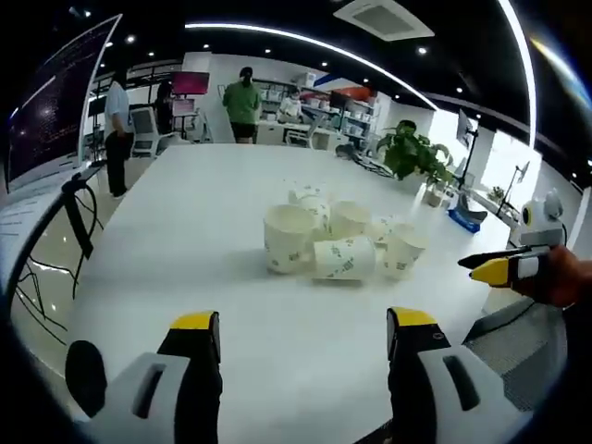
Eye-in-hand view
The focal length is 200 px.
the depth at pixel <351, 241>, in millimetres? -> ~276mm
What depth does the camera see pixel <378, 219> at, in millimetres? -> ~379mm
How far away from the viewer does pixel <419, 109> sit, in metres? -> ~4.140m
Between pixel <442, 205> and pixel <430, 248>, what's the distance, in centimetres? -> ~50.8cm
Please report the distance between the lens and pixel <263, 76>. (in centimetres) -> ~372.0cm
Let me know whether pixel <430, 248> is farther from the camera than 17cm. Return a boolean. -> true
